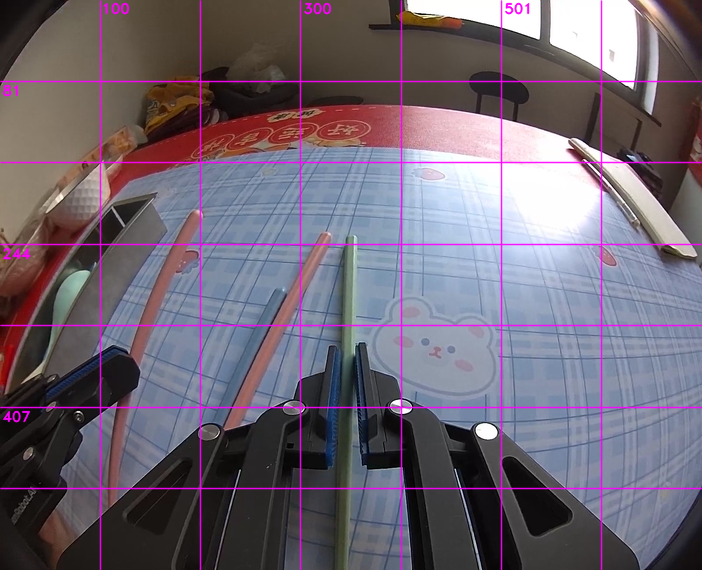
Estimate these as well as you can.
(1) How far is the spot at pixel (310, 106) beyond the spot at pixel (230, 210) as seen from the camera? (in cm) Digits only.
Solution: 65.0
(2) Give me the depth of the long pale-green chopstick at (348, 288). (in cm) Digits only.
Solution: 15.0
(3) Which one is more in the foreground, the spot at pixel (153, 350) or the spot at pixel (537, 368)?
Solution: spot at pixel (537, 368)
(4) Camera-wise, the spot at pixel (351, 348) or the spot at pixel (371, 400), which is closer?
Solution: spot at pixel (371, 400)
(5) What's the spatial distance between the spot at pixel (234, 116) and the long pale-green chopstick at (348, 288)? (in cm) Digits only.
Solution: 95.3
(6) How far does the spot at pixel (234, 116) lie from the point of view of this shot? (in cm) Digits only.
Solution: 75.6
